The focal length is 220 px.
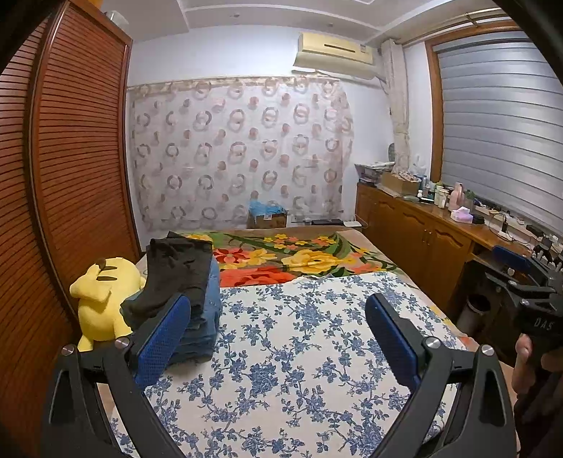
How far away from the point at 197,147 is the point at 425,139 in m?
2.10

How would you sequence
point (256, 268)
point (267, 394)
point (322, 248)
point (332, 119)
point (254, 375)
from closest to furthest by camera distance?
point (267, 394)
point (254, 375)
point (256, 268)
point (322, 248)
point (332, 119)

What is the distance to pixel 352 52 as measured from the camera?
5.084ft

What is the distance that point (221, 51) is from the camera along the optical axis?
1578mm

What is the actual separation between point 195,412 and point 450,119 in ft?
7.47

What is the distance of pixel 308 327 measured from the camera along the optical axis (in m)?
0.41

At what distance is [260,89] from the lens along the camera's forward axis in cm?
178.5

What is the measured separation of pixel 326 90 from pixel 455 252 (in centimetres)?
181.2

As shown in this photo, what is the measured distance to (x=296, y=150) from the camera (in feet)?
6.71

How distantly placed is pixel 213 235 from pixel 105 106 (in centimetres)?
105.5

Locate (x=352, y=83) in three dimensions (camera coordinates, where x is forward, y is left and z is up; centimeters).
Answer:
(186.1, -73.2, 149.6)

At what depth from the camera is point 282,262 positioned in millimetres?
1141

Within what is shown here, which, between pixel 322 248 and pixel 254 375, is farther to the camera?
pixel 322 248

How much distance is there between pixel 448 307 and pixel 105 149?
226.4 centimetres

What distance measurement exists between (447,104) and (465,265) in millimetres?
1367

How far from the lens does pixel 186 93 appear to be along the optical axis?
165.4 centimetres

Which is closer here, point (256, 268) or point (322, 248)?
point (256, 268)

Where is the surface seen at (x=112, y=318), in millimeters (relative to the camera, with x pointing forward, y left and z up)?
(467, 487, -251)

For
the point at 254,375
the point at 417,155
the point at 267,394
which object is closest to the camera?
the point at 267,394

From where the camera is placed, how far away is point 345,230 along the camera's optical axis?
5.265 feet

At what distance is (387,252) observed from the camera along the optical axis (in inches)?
73.18

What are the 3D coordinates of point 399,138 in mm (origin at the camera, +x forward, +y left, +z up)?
(1848, -1155, 894)

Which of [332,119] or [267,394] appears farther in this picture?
[332,119]
